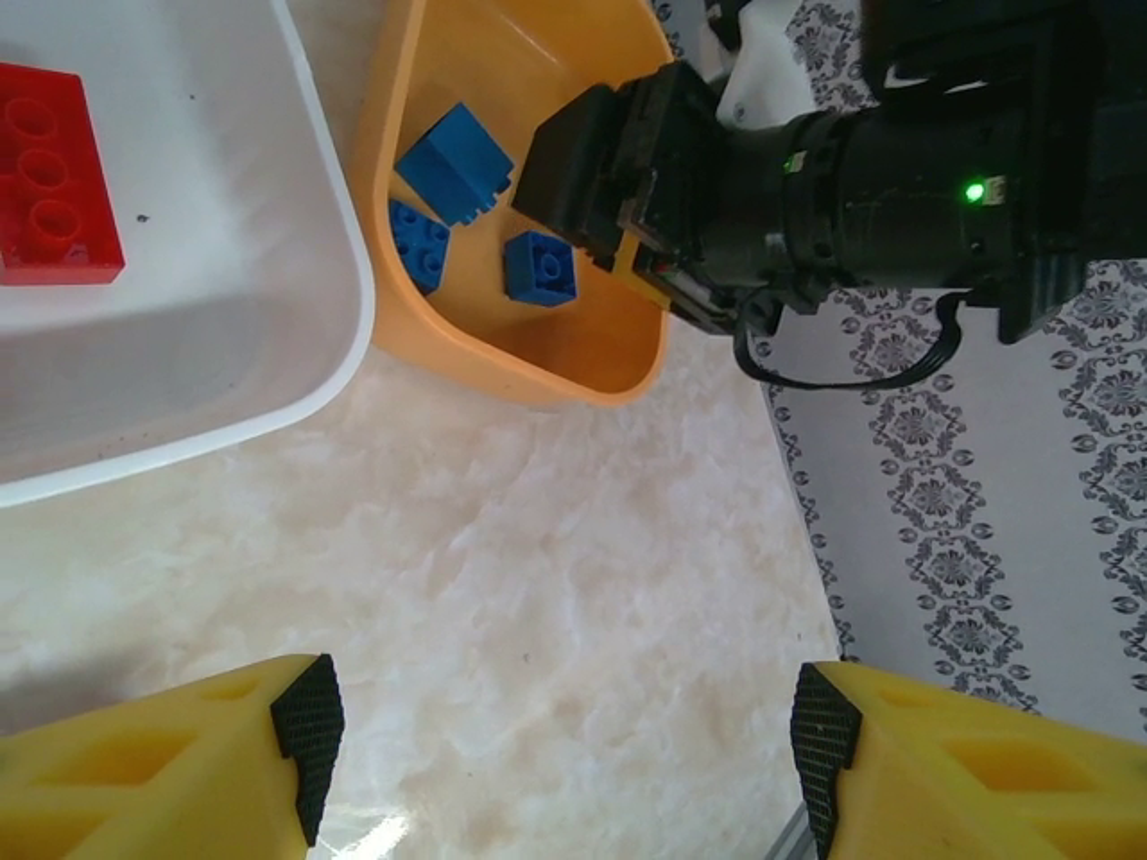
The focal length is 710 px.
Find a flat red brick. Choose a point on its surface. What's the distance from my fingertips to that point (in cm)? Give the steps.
Where the fingertips would meet: at (567, 693), depth ~ 9.4 cm
Flat red brick: at (54, 171), depth ~ 21.8 cm
Forward = object depth - fingertip depth = 21.8 - 9.4 = 12.4 cm
Right of the fingertips ~ -15.9 cm
Down from the fingertips ~ -11.7 cm
Total distance = sqrt(forward**2 + right**2 + down**2) = sqrt(12.4**2 + (-15.9)**2 + (-11.7)**2) = 23.3 cm
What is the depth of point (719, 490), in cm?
47.9
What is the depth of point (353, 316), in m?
0.239
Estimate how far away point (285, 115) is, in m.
0.243
